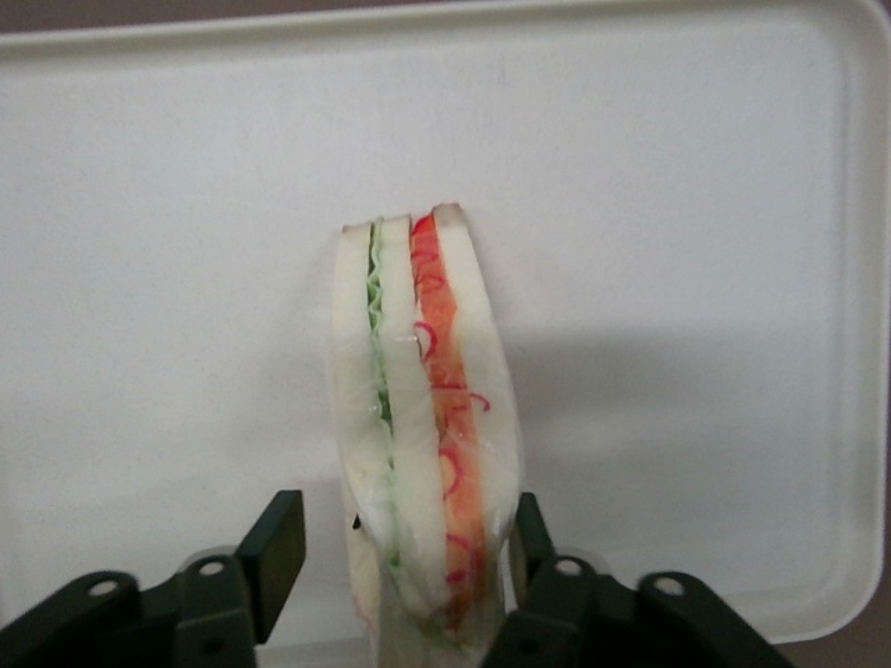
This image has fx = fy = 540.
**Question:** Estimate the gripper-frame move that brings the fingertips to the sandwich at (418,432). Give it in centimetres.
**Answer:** right by 0.4, up by 3.2, back by 1.7

